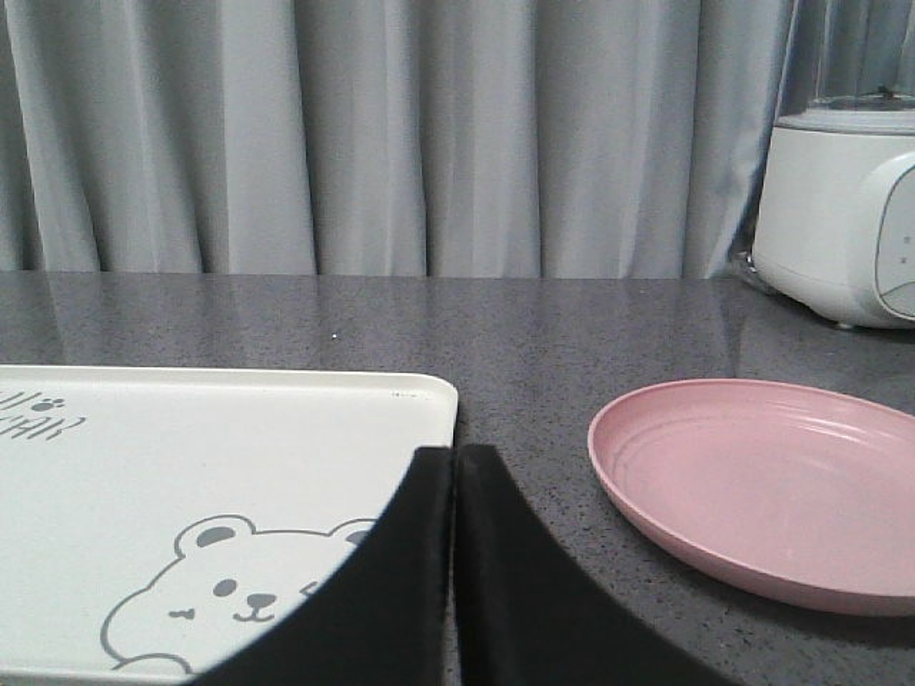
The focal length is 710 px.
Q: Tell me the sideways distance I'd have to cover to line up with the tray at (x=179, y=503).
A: Left by 13.5 cm.
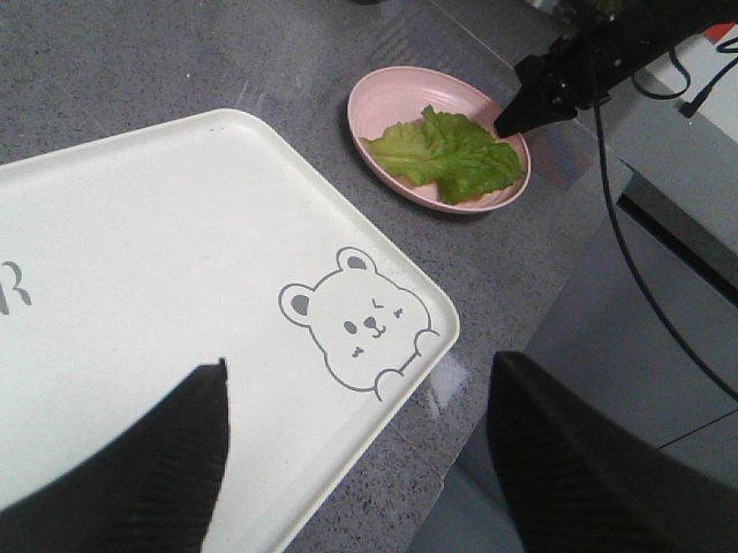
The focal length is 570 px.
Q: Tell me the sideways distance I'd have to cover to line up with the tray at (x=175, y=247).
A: Left by 11.3 cm.
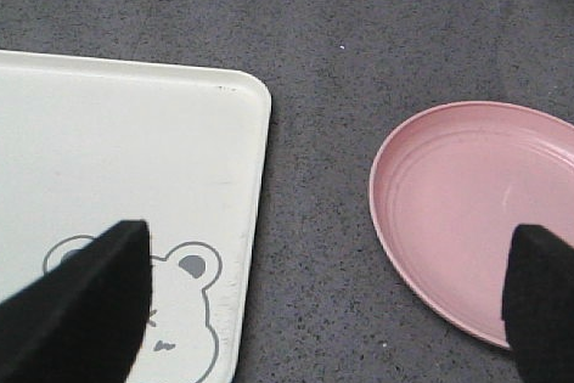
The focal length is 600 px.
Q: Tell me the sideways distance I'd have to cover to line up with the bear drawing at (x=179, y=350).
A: Left by 8.1 cm.
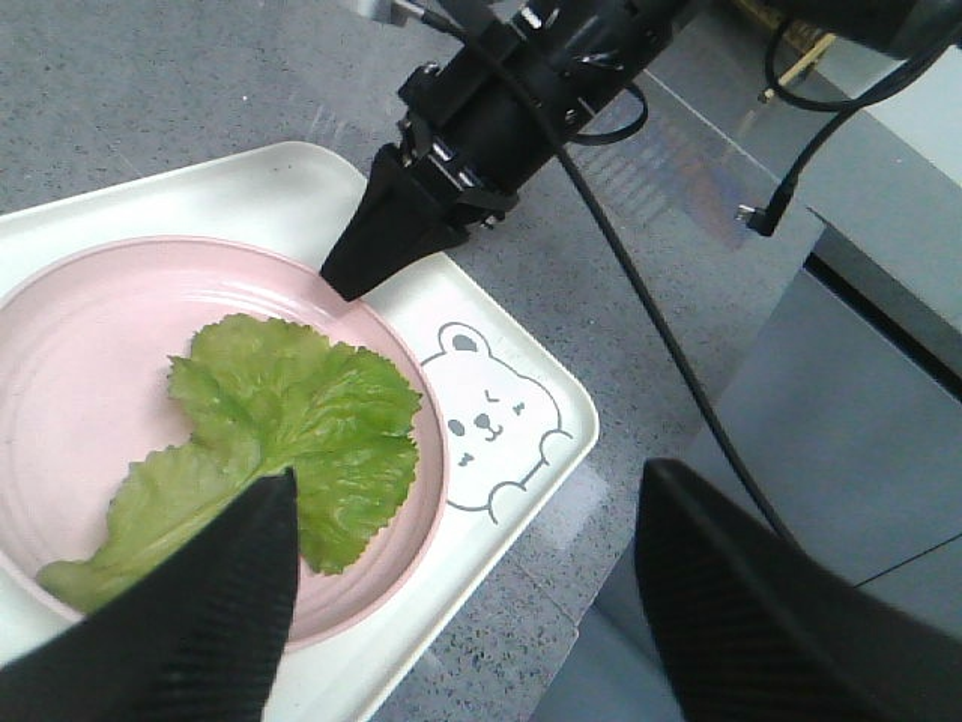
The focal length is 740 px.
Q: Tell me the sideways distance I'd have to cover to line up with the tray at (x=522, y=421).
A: Right by 3.8 cm.
